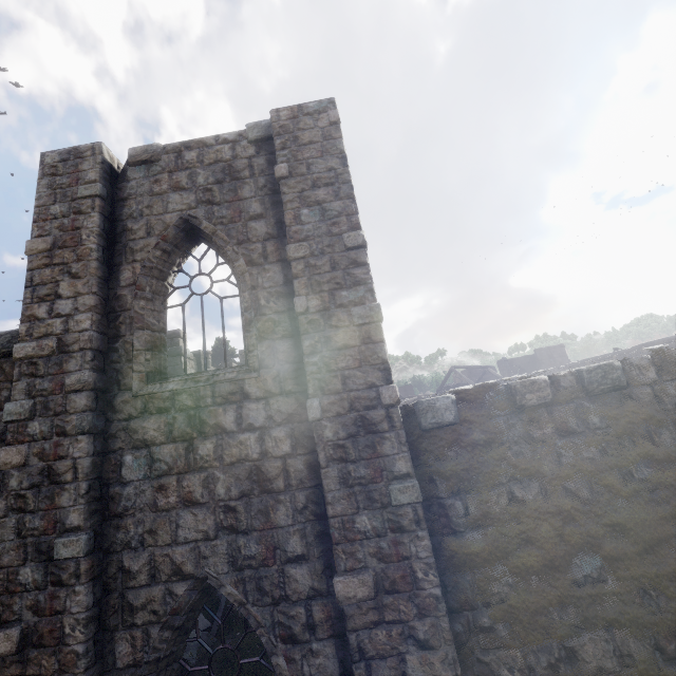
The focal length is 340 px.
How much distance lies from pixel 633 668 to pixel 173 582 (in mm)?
6137

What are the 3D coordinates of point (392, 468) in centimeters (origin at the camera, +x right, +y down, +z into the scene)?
(77, 184, 477)

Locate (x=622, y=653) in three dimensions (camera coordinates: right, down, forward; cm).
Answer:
(366, 406, 435)

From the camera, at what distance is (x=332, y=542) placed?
458 centimetres

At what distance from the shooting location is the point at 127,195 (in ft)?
21.9

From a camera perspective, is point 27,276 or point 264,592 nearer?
point 264,592

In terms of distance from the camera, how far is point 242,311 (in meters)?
6.11

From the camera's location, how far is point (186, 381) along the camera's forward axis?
564 centimetres

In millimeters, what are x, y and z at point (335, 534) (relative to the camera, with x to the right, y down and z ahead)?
(-36, 2668, 4578)

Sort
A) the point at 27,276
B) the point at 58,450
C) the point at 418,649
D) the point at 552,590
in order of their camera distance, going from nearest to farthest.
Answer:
the point at 418,649
the point at 552,590
the point at 58,450
the point at 27,276

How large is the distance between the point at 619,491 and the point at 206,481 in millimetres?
6005

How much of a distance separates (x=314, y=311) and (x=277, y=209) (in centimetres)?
232

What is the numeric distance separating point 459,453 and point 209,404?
3973 millimetres

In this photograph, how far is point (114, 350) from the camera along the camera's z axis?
5801mm

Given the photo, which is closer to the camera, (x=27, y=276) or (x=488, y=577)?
(x=488, y=577)

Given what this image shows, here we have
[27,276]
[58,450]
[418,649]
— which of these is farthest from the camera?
[27,276]

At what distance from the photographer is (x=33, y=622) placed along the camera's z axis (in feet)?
14.8

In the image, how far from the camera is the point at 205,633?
25.8ft

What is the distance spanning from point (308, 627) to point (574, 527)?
12.8 feet

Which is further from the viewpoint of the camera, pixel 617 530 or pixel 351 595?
pixel 617 530

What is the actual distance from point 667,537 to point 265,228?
7.71 meters

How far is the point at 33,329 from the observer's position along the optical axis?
18.5 feet

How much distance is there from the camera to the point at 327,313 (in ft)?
17.8
